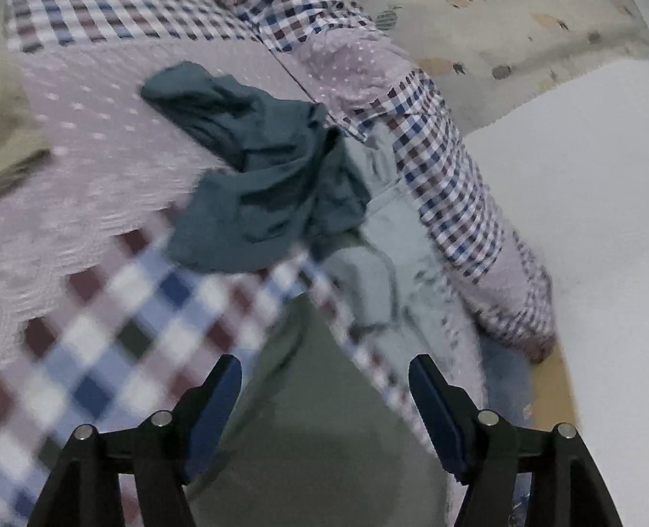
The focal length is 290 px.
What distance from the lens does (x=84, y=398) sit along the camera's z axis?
0.109 metres

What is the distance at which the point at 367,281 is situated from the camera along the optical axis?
36.2 cm

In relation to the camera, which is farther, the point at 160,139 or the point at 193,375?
the point at 160,139

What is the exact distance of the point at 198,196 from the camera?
0.789 ft

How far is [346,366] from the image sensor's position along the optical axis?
0.294 m

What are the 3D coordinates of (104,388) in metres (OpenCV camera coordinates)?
(-0.126, 0.069, 0.122)

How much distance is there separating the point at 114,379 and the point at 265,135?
0.271 meters

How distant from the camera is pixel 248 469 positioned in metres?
0.163

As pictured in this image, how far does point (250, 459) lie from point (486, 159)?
4.315 feet

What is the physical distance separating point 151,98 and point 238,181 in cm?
13.6

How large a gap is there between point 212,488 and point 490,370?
1.152m

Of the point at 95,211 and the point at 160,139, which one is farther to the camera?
the point at 160,139

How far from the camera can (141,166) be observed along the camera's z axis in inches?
7.76

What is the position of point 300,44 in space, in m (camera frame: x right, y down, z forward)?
(-0.054, -0.520, 0.555)

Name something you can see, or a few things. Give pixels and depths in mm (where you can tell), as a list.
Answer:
- checked bedsheet [104, 334]: 135 mm
- cream fruit-print sheet [509, 15]
- crumpled dark teal garment [271, 177]: 287 mm

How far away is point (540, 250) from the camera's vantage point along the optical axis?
1.223 meters

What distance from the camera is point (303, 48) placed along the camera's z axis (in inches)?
22.04
